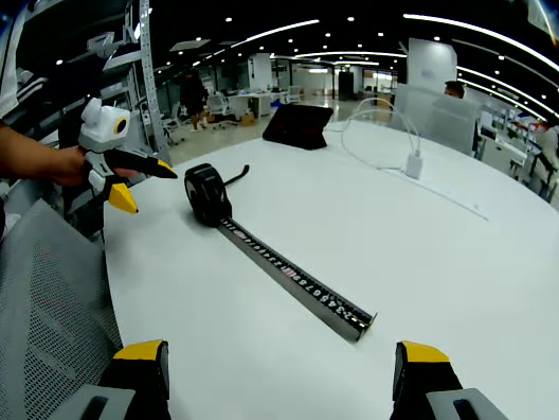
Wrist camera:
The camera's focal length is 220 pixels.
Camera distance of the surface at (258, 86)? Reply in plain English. Seen from the camera, the surface at (258, 86) lies at a depth of 529.9 centimeters.
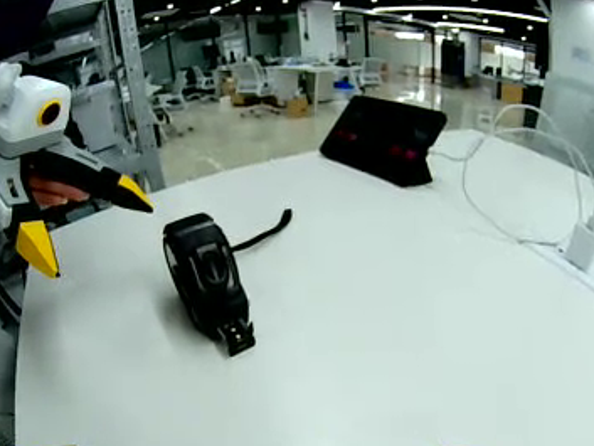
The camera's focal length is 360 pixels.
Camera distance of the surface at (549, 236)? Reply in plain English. Seen from the camera, the surface at (549, 236) lies at a depth of 40.8 centimeters.
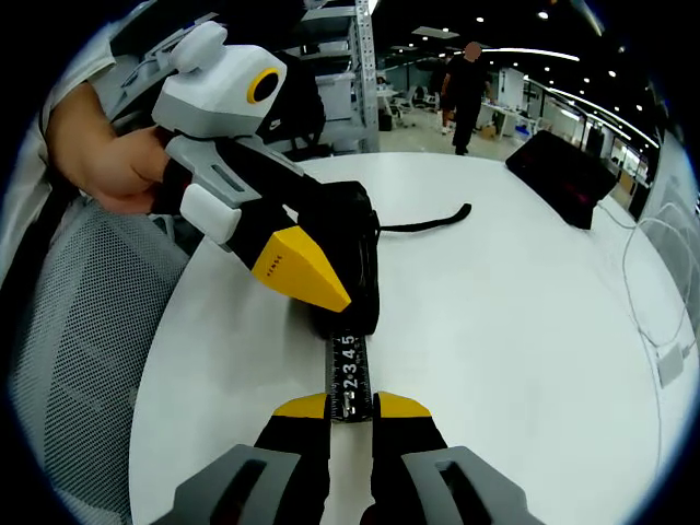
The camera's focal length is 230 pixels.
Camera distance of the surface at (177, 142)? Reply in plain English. Seen from the camera, the surface at (177, 142) lies at a depth of 8.2 centimeters.
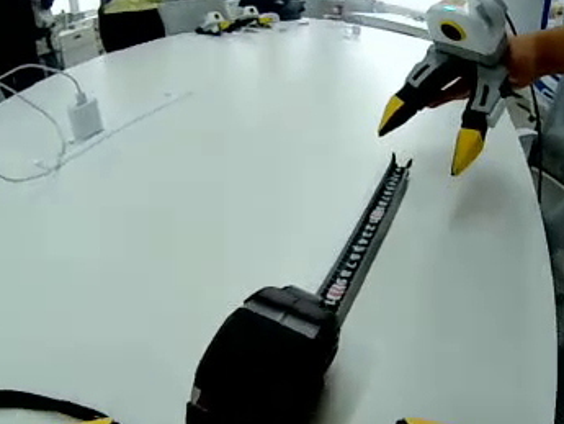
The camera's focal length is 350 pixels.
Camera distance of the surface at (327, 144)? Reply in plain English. Seen from the camera, the surface at (327, 144) lies at a depth of 43.9 centimeters.
